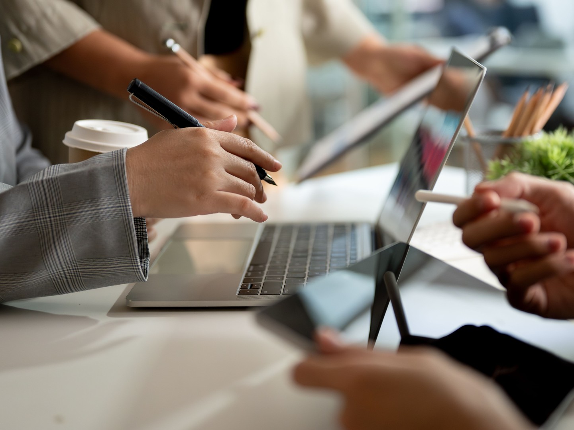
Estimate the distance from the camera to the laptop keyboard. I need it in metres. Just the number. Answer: 0.791
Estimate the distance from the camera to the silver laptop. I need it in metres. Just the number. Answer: 0.836
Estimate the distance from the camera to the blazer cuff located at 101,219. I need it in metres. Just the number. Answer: 0.643
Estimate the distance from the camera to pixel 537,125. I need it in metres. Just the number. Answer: 0.912
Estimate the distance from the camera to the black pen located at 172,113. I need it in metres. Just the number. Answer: 0.671
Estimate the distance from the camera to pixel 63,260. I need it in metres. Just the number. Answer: 0.653
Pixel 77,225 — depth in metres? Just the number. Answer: 0.643
